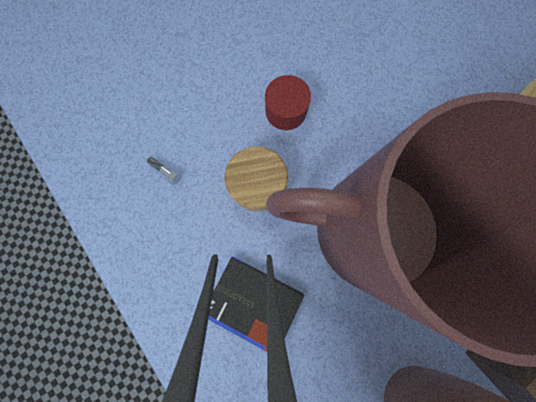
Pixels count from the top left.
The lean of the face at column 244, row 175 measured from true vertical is 90 degrees.
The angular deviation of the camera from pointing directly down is 9 degrees.
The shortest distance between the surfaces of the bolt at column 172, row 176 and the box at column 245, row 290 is 67mm.
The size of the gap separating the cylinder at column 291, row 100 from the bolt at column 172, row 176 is 77mm.
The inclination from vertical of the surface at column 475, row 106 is 0 degrees.
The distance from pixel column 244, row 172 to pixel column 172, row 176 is 55mm.
